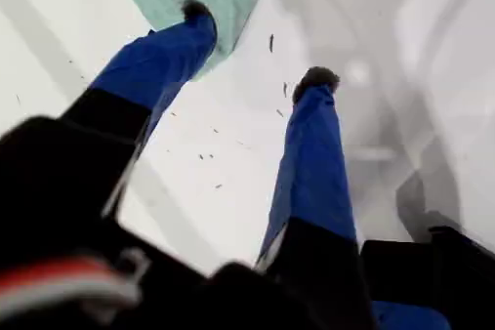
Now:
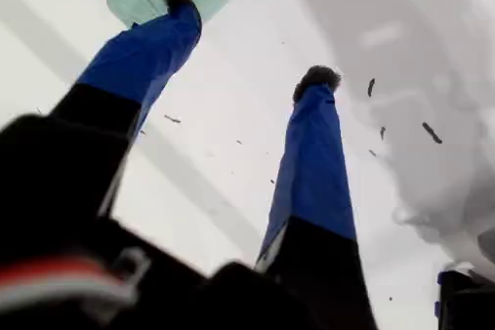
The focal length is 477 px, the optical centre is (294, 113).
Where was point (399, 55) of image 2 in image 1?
[299, 9]
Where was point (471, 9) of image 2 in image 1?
out of view
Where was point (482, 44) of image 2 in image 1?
out of view
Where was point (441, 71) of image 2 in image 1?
[330, 22]
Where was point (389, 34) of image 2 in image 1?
out of view
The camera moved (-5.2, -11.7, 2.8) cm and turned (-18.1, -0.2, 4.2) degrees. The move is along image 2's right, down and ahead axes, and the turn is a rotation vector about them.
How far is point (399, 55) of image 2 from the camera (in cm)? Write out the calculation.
Same point in image 1: (299, 9)
Lens distortion: small
Corrected for the turn = (299, 9) rotated by (18.1, 0.2, -4.2) degrees = (287, -167)
Shift in y = -167 - 55 = -222 px
Pixels from centre = -167 - 113 = -280 px
Depth = (focal length × move down - pixels from centre × move ahead) / shift = (477 × (-11.7) - (-280) × 2.8) / (-222) = (-5580.9 - (-784)) / (-222) = -4796.9 / (-222) = 21.6 cm
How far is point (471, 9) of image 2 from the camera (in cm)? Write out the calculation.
Same point in image 1: out of view, so can't triangulate
Estimated depth ≈ 19.3 cm
